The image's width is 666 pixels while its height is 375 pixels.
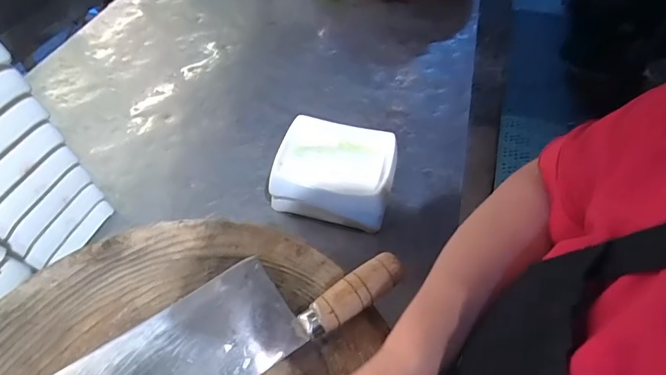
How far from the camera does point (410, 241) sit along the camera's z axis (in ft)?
1.84

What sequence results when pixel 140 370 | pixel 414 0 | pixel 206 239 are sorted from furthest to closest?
pixel 414 0
pixel 206 239
pixel 140 370

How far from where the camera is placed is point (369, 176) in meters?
0.56

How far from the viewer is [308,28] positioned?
846mm

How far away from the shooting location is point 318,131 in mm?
587

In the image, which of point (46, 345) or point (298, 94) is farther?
point (298, 94)

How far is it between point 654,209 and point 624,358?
7.9cm

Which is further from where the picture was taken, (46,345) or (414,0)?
(414,0)

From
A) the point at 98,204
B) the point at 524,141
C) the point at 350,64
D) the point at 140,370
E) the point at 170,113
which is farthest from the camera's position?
the point at 524,141

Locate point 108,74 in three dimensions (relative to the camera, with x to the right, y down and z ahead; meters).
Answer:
(-0.410, -0.207, 0.764)

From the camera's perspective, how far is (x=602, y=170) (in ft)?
0.83

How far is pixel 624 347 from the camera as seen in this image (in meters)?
0.17

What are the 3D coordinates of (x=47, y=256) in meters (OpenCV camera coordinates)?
(-0.339, 0.082, 0.495)

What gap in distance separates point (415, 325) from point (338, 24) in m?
0.70

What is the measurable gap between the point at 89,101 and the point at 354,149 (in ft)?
1.58

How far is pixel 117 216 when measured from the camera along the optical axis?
580 millimetres

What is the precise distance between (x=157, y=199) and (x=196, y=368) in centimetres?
31.7

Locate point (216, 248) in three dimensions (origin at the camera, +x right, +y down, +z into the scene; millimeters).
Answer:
(-119, 62, 426)

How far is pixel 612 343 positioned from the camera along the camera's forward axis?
0.564 ft

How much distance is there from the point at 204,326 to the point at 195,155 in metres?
0.34

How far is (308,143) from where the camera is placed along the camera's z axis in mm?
586

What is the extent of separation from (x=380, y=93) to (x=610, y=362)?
60.4 centimetres

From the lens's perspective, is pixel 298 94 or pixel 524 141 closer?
pixel 298 94
